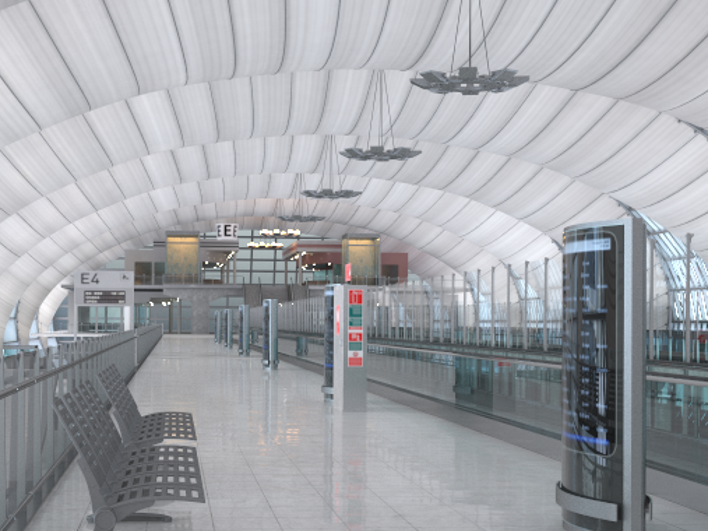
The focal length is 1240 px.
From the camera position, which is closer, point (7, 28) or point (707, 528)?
point (707, 528)

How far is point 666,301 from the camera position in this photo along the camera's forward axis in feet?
43.6

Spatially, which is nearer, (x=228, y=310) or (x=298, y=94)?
(x=228, y=310)

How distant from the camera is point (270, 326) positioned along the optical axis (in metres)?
32.9

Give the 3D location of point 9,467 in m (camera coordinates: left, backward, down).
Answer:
(2.17, -7.66, 1.27)

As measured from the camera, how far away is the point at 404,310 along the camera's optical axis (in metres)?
28.0

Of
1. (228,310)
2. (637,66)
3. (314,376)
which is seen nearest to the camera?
(314,376)

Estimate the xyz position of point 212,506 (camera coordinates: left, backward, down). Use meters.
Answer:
(0.98, -8.49, 1.67)

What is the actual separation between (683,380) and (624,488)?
2159 millimetres

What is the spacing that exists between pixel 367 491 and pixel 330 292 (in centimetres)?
1026

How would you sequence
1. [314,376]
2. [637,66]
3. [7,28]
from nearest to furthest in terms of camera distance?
1. [314,376]
2. [7,28]
3. [637,66]

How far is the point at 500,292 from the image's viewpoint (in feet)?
65.5

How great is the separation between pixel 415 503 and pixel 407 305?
754 inches

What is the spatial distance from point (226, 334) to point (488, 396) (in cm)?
4434

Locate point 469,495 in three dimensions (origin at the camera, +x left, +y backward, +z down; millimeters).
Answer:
(-859, -9186, 1709)

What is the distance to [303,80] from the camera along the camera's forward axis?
62669mm

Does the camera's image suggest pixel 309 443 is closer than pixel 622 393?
No

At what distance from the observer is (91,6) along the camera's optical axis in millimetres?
42681

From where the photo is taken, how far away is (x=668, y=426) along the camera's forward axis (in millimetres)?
9336

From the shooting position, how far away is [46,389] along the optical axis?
392 inches

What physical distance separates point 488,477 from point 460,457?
1483mm

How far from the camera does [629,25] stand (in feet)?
154

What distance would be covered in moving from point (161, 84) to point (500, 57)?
44.8 ft
